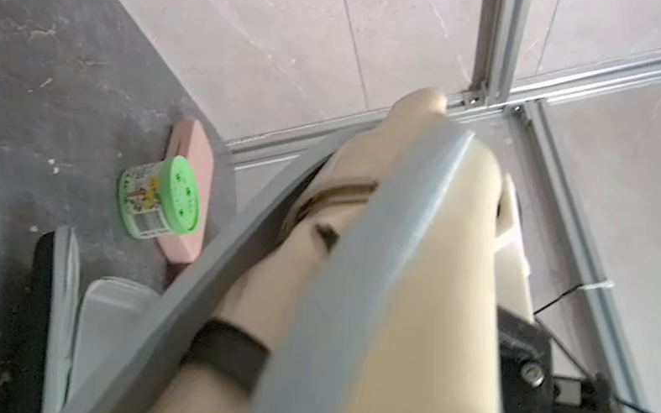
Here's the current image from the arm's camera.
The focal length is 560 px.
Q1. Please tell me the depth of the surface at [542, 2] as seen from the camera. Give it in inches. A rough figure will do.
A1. Approximately 28 inches.

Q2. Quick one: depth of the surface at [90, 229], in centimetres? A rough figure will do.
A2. Maybe 43 centimetres.

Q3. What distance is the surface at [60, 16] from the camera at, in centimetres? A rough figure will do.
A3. About 42 centimetres from the camera.

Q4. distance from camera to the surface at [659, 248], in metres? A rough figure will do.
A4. Close to 0.82 metres.

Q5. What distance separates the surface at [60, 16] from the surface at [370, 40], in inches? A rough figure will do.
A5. Roughly 16 inches.

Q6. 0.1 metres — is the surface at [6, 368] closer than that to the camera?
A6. no

